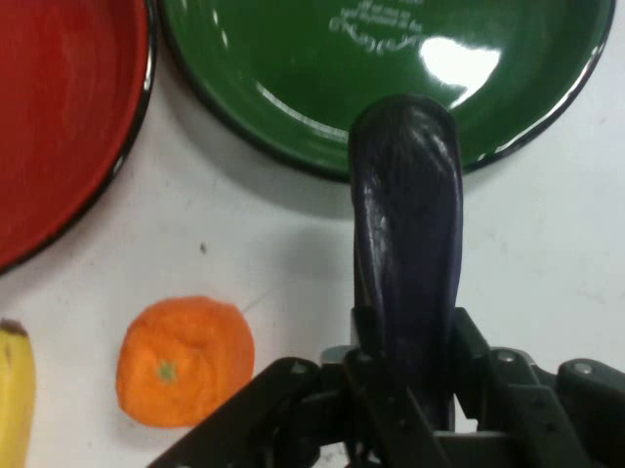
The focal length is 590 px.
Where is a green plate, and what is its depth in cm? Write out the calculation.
Pixel: (294, 69)
Edges: (194, 90), (580, 90)
Span in pixels = 580 - 194 = 386 px
True span ≈ 18.1 cm
Depth = focal length * true span / span in pixels = 590 * 18.1 / 386 = 27.7 cm
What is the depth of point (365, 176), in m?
0.17
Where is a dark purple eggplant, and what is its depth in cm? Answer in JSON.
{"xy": [405, 224], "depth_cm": 16.7}
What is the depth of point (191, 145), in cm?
30.4
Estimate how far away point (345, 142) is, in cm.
29.6
